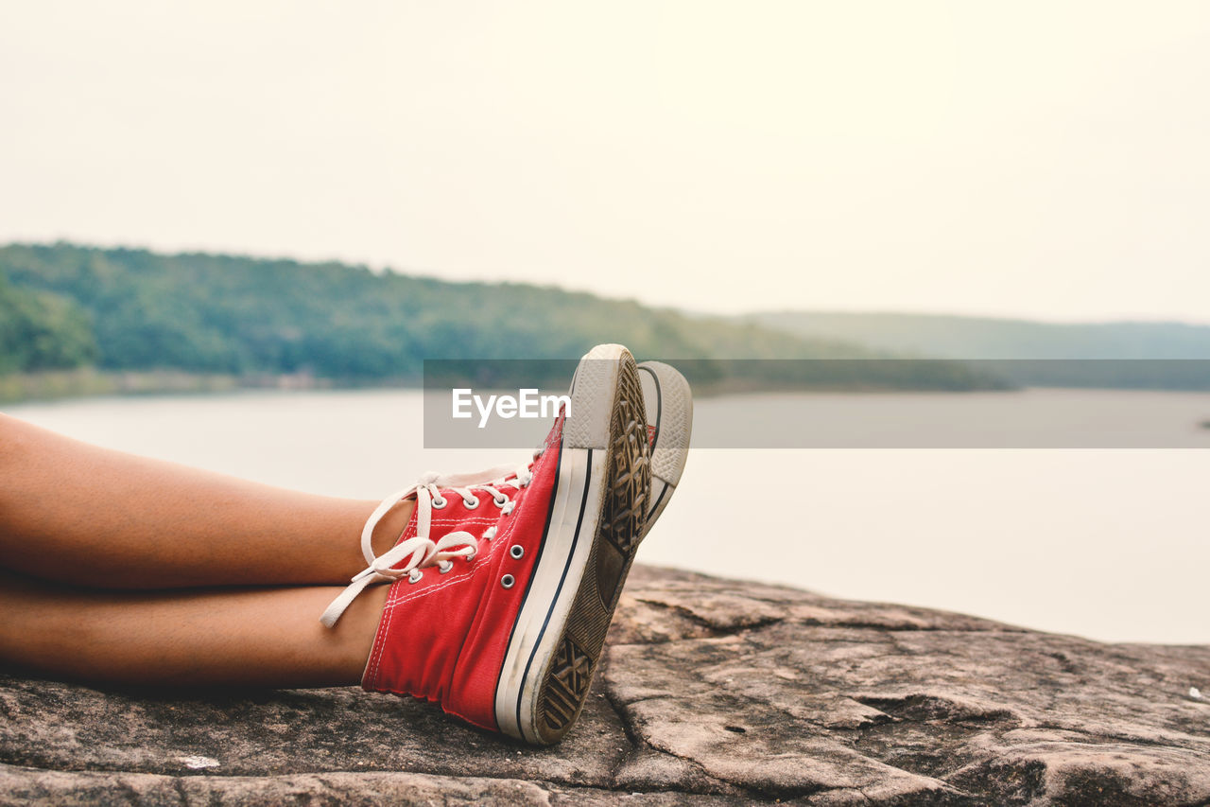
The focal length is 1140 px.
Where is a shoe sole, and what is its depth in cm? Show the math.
Position in the image: (579, 552)
Endpoints: (532, 742), (627, 353)
Size in the image = sqrt((627 - 532)^2 + (742 - 353)^2) = 400 px
Physical size: about 25.0 cm
Depth = focal length * physical size / size in the image = 1140 * 25.0 / 400 = 71.2 cm
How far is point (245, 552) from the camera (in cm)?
73.0
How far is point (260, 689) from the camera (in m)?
0.747
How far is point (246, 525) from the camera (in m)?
0.731
